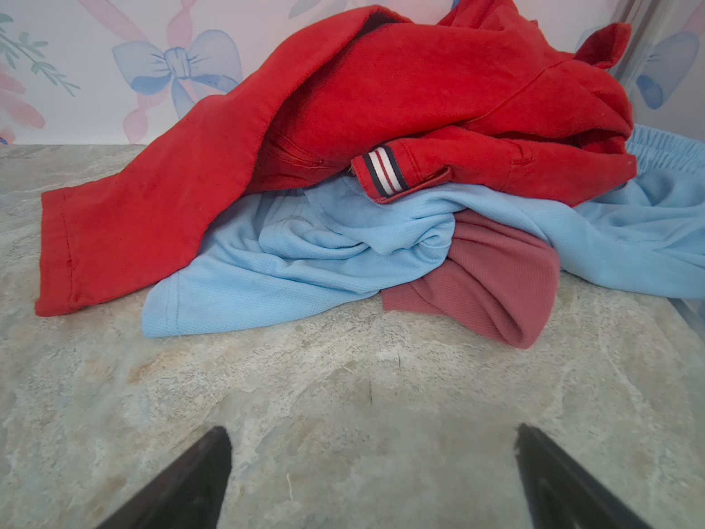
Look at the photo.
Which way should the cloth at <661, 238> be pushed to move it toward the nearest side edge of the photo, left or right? Right
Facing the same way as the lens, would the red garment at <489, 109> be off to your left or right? Right
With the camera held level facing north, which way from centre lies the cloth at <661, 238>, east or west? East
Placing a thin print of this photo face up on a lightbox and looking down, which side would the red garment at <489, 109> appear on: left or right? Right
